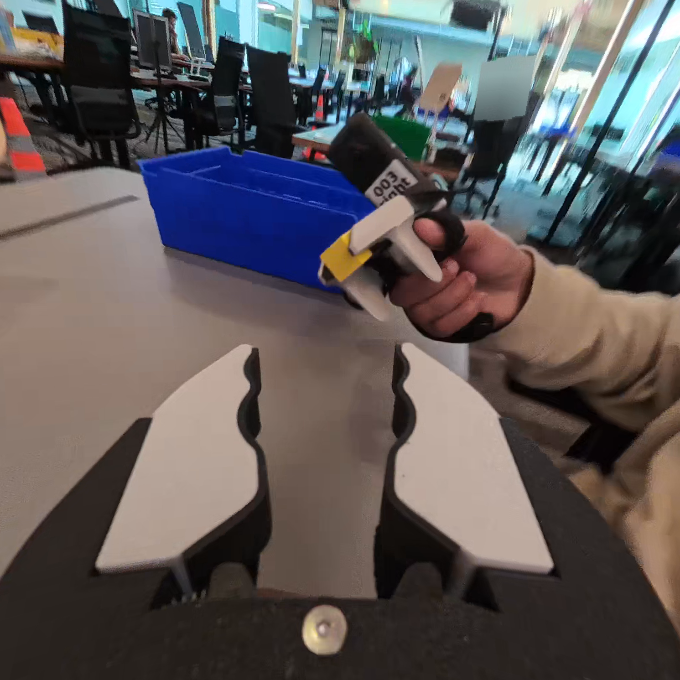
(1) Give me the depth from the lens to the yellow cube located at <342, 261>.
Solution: 22.3 centimeters
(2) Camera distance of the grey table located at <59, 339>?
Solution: 32.2 centimeters
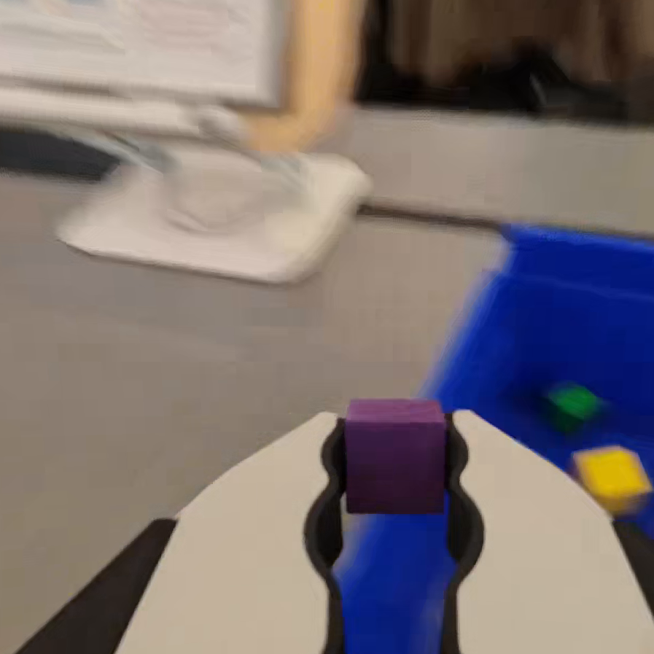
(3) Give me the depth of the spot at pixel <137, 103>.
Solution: 39.1 centimeters
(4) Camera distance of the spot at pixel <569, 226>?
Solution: 46.6 centimeters
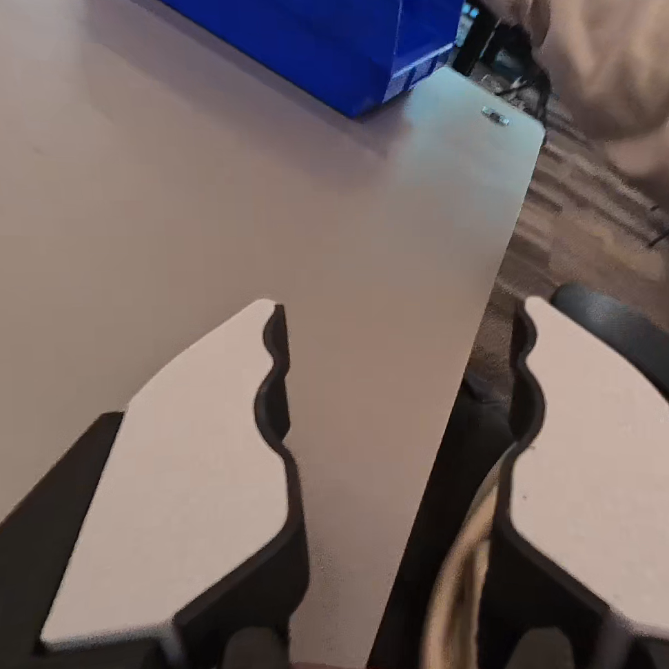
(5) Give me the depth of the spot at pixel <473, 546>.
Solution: 34.9 centimeters
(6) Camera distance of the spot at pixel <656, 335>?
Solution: 48.2 centimeters
